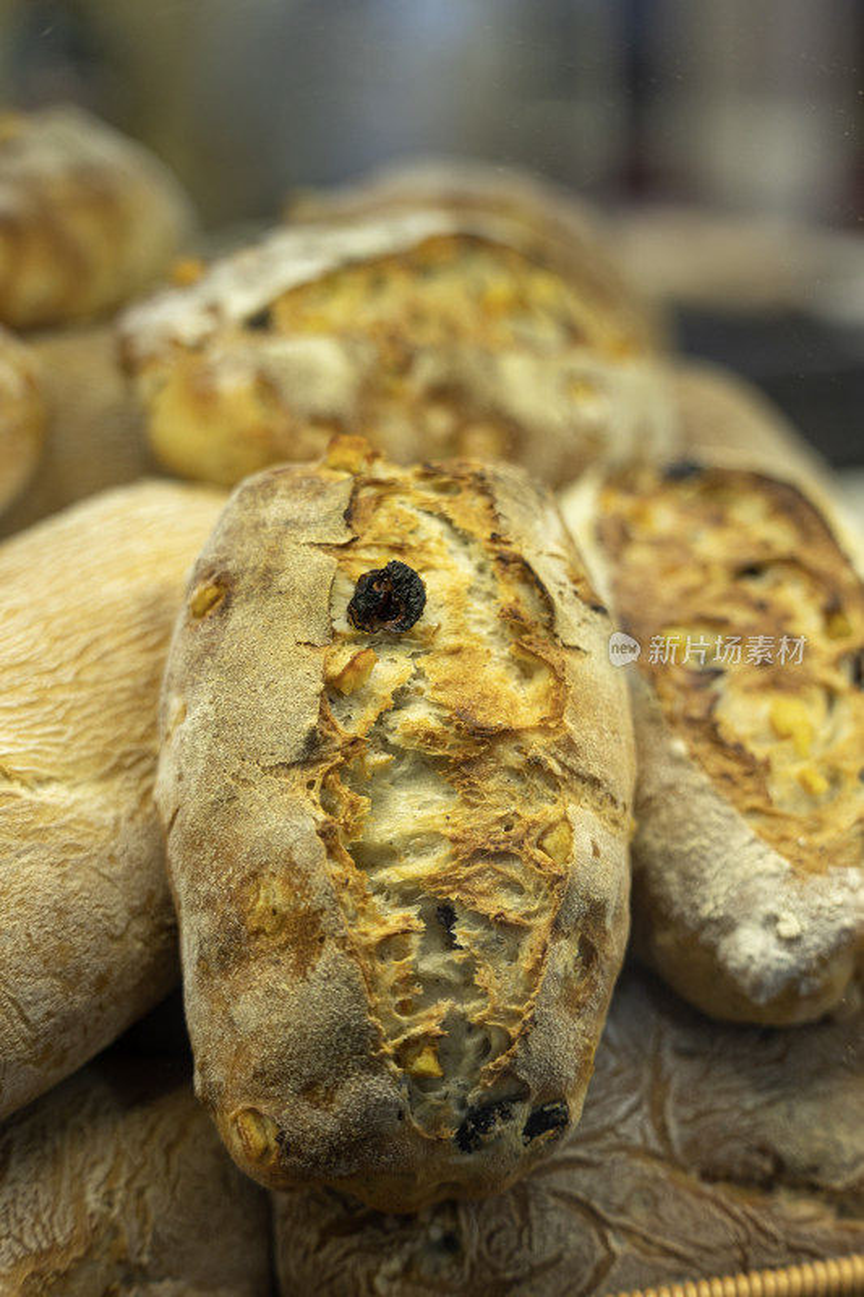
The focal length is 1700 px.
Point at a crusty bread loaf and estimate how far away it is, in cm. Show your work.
Location: (391, 827)
Endpoints: (384, 464), (397, 1210)
Size in the image = √((397 − 384)² + (1210 − 464)²) = 746 px
Real size ≈ 18.0 cm
Distance = focal length × real size / size in the image = 1700 × 18.0 / 746 = 41.0 cm
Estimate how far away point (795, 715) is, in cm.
48.1
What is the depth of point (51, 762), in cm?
45.3
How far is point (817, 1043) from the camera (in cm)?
47.2
